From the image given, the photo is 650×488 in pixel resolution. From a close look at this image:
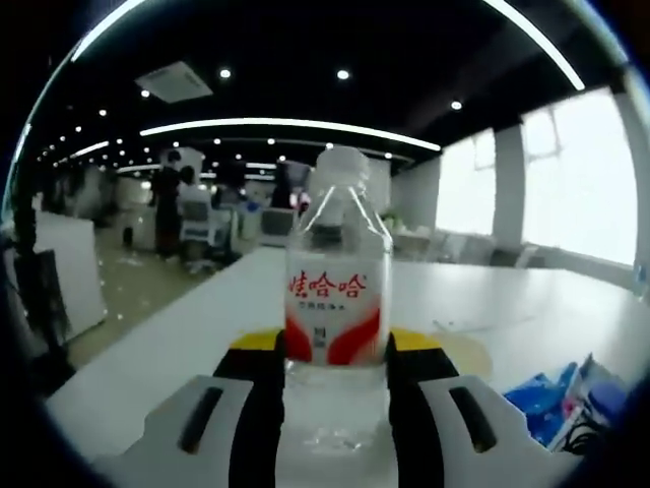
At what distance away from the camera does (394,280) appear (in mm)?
603

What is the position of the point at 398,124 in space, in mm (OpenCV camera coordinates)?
(1271, -2227, 3668)

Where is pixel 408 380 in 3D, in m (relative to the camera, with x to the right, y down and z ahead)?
(0.025, 0.048, 0.058)

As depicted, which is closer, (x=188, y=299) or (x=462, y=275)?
(x=188, y=299)

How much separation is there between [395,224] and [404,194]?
9.796ft

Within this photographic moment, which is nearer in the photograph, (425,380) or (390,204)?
(425,380)

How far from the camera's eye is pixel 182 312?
25.2 centimetres

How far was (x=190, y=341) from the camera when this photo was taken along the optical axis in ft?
0.64

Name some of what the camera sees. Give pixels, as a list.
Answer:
- water bottle (336,295)

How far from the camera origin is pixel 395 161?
5635mm

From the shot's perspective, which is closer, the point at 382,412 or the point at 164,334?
the point at 382,412

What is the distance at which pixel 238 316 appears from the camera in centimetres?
28.7

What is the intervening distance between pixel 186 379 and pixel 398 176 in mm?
6596

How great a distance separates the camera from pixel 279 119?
3.45m

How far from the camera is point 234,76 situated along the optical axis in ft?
7.02

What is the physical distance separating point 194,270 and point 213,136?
11.630 ft

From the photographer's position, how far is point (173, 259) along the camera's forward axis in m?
2.35

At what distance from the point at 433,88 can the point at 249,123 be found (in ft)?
10.77
